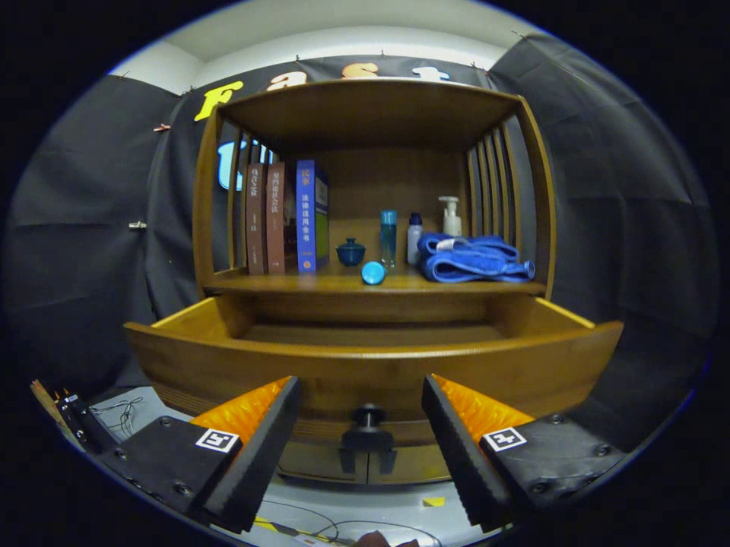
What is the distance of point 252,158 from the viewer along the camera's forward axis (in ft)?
1.64

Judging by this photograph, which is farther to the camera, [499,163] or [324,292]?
[499,163]

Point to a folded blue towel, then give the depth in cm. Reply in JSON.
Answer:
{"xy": [472, 258], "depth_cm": 35.3}

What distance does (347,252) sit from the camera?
21.70 inches

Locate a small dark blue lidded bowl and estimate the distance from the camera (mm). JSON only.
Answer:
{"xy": [350, 251], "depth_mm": 549}

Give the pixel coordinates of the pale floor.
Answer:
(358, 516)

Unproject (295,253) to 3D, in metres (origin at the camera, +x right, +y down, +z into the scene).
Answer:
(-0.162, -0.055, 0.566)

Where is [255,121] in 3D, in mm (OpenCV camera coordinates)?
(-225, -365, 387)

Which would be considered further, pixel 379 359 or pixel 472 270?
pixel 472 270

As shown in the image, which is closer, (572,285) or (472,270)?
(472,270)

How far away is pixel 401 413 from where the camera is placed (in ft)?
0.55

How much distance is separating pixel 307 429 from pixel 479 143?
0.71 m

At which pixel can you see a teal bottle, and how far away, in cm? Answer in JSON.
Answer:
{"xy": [388, 237], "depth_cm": 56.3}

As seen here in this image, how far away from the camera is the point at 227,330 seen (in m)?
0.36

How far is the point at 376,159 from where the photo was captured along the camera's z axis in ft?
2.04

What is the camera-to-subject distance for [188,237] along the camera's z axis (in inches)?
39.42

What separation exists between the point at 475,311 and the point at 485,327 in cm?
4.4

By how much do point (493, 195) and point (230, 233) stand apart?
0.56 meters

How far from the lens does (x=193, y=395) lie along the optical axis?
18.1cm

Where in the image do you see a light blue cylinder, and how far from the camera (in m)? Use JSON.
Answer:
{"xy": [373, 272], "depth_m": 0.354}

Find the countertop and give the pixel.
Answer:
(328, 282)

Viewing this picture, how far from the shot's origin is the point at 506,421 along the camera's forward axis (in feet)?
0.26

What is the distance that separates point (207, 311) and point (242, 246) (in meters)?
0.21
